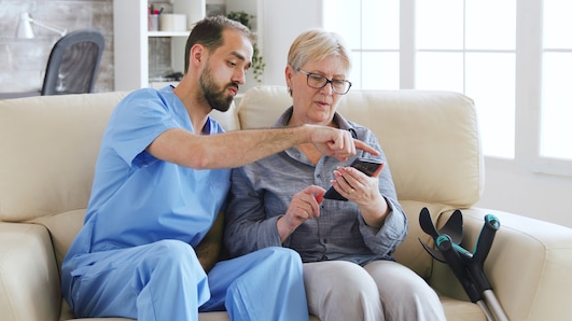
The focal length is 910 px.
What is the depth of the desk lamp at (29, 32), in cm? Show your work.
Edges: (16, 31), (67, 31)
Physical size ≈ 30.4 cm
Size in the image = 67 - 16 = 51 px
Distance = focal length · physical size / size in the image = 910 · 30.4 / 51 = 542.4 cm
